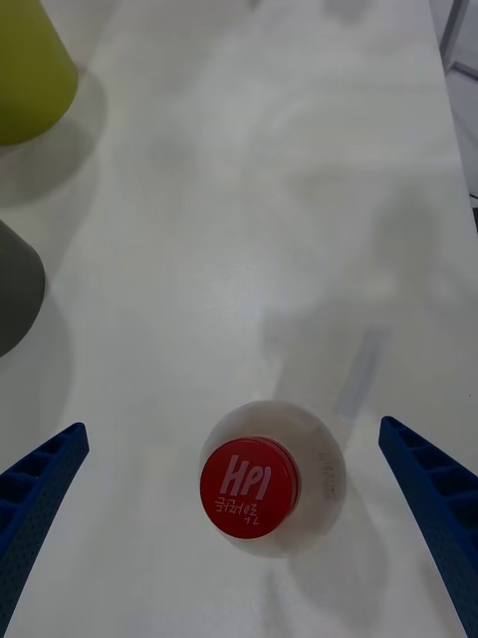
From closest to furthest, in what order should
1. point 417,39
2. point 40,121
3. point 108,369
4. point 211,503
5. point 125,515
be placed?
point 211,503 → point 125,515 → point 108,369 → point 417,39 → point 40,121

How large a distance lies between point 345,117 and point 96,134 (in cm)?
29.1

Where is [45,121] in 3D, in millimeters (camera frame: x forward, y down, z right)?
(481, -248, -239)

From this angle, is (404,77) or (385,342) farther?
(404,77)

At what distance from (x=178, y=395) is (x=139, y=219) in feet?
0.639

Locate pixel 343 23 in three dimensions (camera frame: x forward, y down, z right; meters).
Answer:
(0.444, -0.341, 0.121)

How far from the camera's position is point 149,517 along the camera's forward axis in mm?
327

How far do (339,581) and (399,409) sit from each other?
13.6cm

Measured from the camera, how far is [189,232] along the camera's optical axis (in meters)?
0.402

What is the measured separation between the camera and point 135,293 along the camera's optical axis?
1.291 ft

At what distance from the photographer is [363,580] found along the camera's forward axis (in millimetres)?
284

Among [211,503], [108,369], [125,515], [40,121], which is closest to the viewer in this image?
[211,503]

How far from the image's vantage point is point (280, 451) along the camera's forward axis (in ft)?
0.423

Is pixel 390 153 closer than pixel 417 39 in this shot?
Yes

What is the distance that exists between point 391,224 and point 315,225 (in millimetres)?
70

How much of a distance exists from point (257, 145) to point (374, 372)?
265 mm

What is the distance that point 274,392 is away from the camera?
337 mm

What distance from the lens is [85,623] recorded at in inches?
12.34

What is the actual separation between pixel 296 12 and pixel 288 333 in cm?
39.7

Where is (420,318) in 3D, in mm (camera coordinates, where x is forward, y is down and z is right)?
(331, -2, 155)

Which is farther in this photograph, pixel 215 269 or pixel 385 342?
pixel 215 269

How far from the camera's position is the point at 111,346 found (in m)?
0.382

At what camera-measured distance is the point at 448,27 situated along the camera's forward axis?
119.7cm
